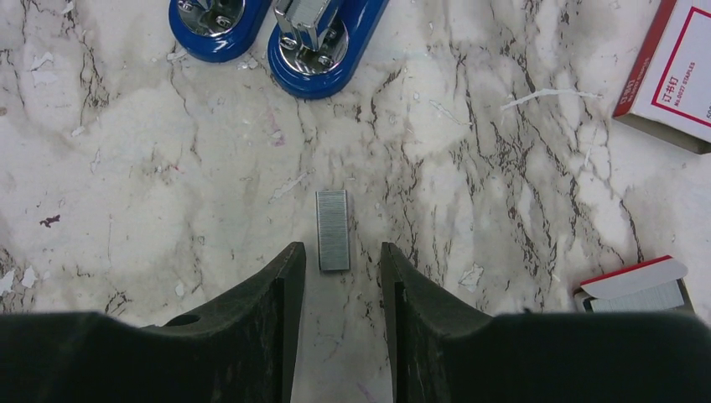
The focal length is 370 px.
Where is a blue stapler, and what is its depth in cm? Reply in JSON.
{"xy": [324, 28], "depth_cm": 13.0}
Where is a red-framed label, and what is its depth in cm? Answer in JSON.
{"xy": [682, 96], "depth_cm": 14.0}
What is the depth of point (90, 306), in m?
0.156
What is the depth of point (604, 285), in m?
0.141
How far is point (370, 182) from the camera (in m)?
0.154
